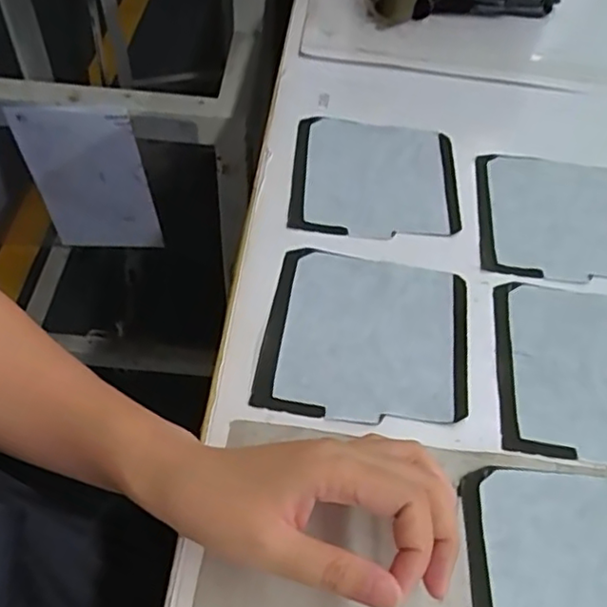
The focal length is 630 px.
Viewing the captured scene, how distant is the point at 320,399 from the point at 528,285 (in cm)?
17.8

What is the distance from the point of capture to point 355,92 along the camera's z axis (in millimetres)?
575

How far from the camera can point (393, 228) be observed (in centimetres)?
46.9

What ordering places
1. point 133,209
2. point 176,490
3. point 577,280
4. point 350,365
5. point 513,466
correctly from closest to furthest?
point 176,490 < point 513,466 < point 350,365 < point 577,280 < point 133,209

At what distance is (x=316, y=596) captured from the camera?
0.292 m

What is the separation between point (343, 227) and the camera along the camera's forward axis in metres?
0.464

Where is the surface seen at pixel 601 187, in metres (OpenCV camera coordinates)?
(0.236, -0.088, 0.515)

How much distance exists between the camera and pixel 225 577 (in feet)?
0.961

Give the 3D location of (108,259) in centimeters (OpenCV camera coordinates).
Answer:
(-35.2, -7.4, 115.5)

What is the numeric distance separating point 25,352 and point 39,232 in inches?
24.62

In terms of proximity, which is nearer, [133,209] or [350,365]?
[350,365]

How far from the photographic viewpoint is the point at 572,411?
373 millimetres

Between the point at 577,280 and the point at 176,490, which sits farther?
the point at 577,280

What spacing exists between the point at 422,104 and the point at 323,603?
0.437 metres

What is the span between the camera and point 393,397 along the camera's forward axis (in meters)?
0.369

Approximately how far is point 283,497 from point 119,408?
0.375 ft

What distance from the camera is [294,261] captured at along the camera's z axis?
44.0 cm

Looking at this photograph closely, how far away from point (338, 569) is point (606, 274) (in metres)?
0.312

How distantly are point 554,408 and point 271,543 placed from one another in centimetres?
20.7

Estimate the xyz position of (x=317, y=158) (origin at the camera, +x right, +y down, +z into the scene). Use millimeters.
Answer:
(11, -110, 511)

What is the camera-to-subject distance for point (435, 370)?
1.265 feet

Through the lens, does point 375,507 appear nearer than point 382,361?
Yes

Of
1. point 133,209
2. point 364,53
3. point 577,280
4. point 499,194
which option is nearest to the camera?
point 577,280
